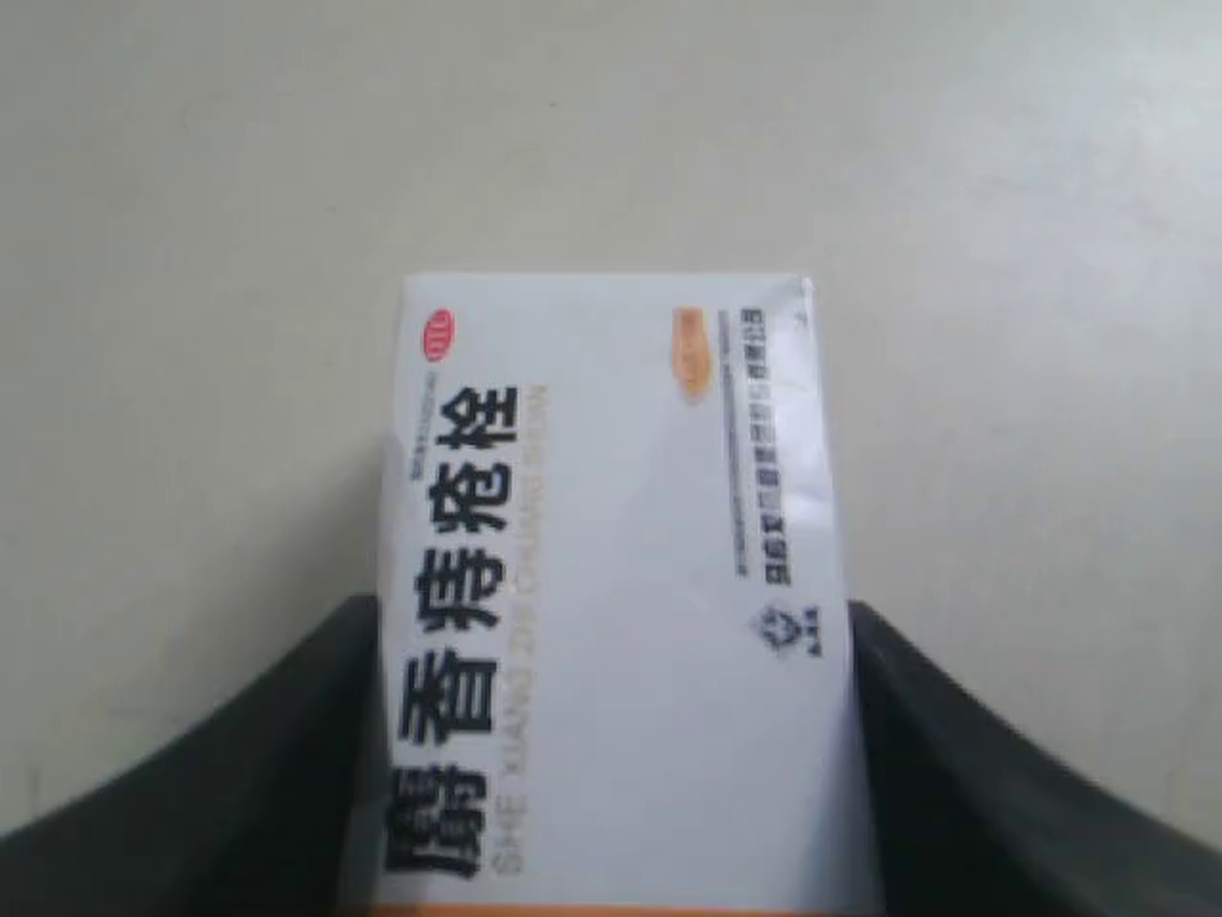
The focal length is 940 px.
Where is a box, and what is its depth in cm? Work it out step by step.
Position in the image: (611, 631)
Edges: (379, 595), (844, 595)
Size in pixels = 844 - 379 = 465 px
Actual size: about 4.8 cm
Distance = focal length * actual size / size in pixels = 940 * 4.8 / 465 = 9.7 cm
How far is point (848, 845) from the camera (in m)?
0.07
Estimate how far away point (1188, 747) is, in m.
0.13
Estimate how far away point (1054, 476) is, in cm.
15.6
